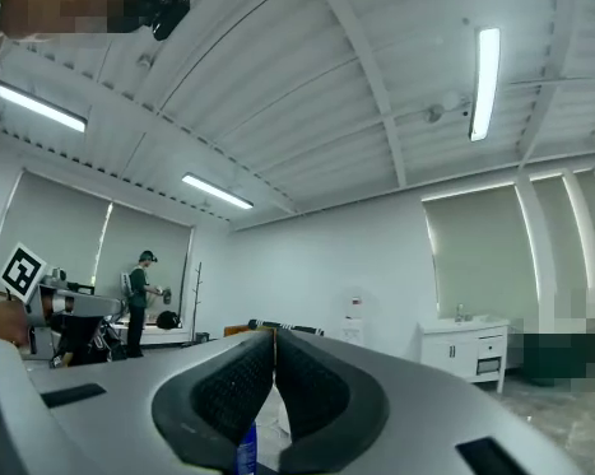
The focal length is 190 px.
How far into the scene is the spot at pixel (x=357, y=269), counting from the camera? (Unit: m)
Answer:
3.00
How far into the scene is the spot at pixel (x=258, y=278), counting from the camera? (Unit: m)
Answer:
3.93
How far into the scene is the spot at pixel (x=152, y=83), counting from the camera? (Unit: m)
Answer:
1.17
